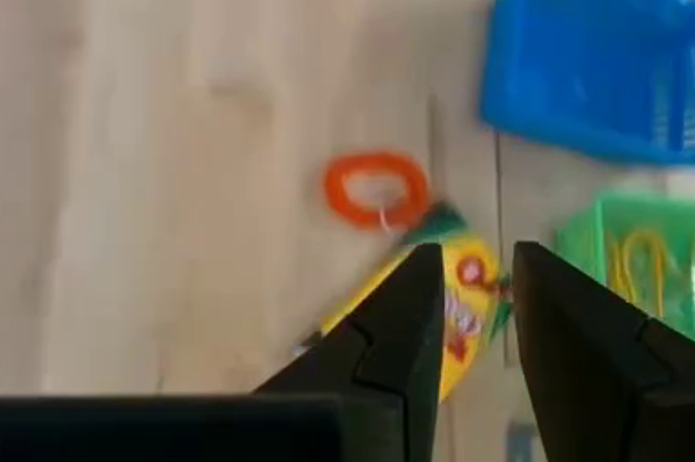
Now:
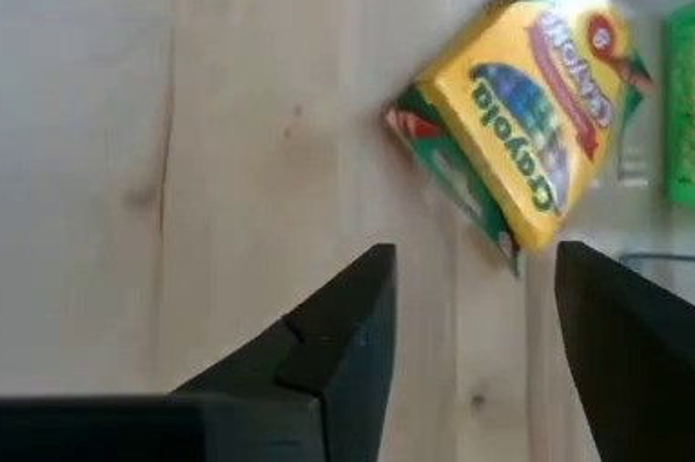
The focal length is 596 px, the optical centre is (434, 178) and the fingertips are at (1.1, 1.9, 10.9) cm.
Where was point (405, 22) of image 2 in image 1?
[309, 282]
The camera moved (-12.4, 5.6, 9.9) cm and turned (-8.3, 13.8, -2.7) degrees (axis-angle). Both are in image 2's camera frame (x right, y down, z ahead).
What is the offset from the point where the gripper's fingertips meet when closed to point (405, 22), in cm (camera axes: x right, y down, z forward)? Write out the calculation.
Same point in image 1: (309, 282)
Lens distortion: small
Corrected for the turn = (309, 282) rotated by (8.3, -13.8, 2.7) degrees = (148, 189)
Shift in x = 148 - 405 = -257 px
Pixels from centre = 148 - 434 = -286 px
Depth = (focal length * move right - pixels from centre * move ahead) / shift = (596 * (-12.4) - (-286) * 9.9) / (-257) = (-7390.4 - (-2831.4)) / (-257) = -4559 / (-257) = 17.7 cm
Right of the camera = (x - centre x) * depth / focal length = (405 - 434) * 17.7 / 596 = -0.9 cm
Down from the camera = (y - centre y) * depth / focal length = (22 - 178) * 17.7 / 596 = -4.6 cm
Offset = (right, down, depth) - fingertips = (-0.9, -4.6, 17.7) - (1.1, 1.9, 10.9) = (-2.0, -6.5, 6.8) cm
If I closed now, would that point be between the fingertips? no
